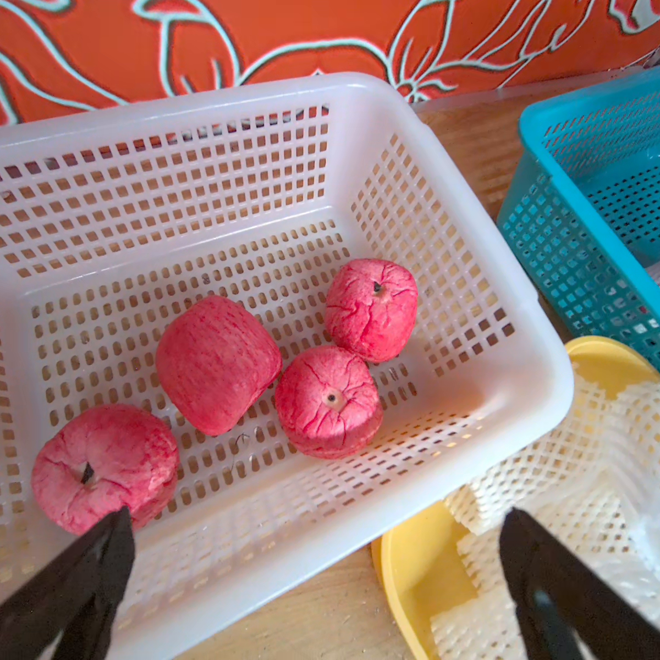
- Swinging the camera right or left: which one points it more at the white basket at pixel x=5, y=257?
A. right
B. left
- B
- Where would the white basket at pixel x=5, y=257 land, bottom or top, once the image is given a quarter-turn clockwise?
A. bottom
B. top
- B
